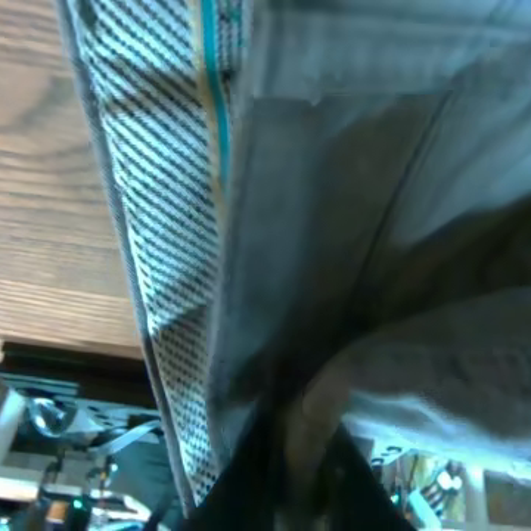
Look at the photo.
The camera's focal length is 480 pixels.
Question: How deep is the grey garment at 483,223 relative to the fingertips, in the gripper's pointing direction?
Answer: The grey garment at 483,223 is 50 millimeters ahead.

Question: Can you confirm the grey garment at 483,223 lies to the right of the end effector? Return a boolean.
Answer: true

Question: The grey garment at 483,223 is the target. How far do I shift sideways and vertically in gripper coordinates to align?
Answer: Shift 49 millimeters to the right and 26 millimeters up.

